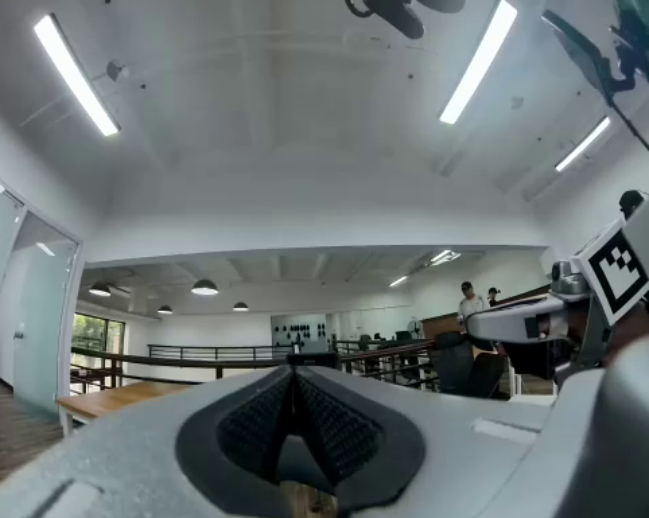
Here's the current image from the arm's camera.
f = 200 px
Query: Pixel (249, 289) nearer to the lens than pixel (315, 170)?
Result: No
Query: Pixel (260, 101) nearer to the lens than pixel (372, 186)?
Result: Yes
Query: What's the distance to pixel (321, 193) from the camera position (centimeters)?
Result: ~262cm
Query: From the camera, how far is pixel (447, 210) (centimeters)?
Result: ~292cm
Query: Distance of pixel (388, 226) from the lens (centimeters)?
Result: ~258cm
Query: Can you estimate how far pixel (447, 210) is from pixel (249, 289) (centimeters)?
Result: ~561cm
